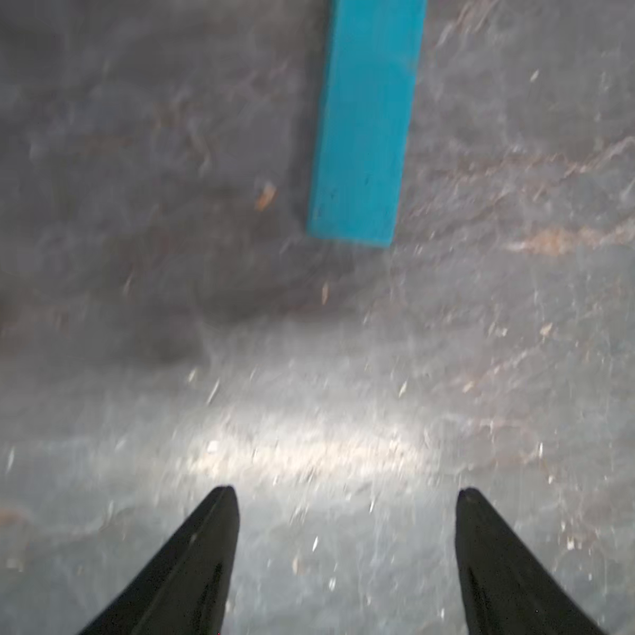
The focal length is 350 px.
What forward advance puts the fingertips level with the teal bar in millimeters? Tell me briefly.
The teal bar: 67 millimeters.
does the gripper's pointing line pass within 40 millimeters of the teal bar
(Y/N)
N
